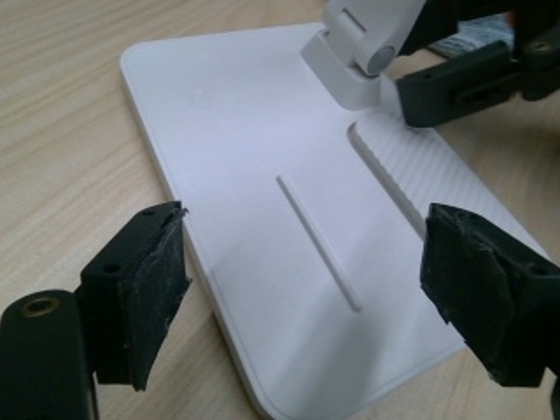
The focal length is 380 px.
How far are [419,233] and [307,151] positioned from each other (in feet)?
0.17

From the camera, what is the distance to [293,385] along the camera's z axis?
10.4 centimetres

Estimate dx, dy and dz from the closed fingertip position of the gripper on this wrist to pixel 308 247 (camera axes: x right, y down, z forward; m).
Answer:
(0.002, 0.005, 0.015)

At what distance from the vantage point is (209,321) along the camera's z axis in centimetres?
12.0

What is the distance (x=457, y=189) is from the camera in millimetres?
157

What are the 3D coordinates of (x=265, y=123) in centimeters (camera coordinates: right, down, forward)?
(-0.6, -3.6, 15.7)

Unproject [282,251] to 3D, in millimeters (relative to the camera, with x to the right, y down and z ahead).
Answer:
(1, 13, 125)

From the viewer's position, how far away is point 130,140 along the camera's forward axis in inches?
6.07

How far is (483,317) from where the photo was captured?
7.4 cm

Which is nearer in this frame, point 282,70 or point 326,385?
point 326,385

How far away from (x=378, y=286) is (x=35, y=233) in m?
0.12

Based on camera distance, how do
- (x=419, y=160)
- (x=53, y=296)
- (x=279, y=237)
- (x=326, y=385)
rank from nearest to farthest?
(x=53, y=296)
(x=326, y=385)
(x=279, y=237)
(x=419, y=160)

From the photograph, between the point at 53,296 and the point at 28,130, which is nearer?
the point at 53,296

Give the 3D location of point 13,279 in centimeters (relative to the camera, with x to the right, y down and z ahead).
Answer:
(-8.2, 2.1, 11.4)

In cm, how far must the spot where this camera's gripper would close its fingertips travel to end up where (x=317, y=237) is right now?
1.9

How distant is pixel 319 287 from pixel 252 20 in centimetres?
17.6

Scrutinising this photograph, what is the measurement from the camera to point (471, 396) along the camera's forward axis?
0.410ft

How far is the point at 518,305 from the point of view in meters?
0.07

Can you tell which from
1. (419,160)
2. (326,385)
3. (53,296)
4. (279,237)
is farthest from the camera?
(419,160)

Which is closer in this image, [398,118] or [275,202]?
[275,202]

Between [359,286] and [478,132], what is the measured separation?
0.14 meters

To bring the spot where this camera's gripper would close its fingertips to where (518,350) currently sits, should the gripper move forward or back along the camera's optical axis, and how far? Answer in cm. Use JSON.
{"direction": "back", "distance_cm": 4.6}

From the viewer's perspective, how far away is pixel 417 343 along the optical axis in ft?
0.40

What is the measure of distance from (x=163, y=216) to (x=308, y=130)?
93 mm

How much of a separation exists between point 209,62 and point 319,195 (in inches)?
3.23

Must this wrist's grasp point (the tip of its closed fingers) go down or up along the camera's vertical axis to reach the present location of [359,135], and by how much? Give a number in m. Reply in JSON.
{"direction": "up", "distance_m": 0.039}

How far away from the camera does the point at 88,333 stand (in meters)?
0.06
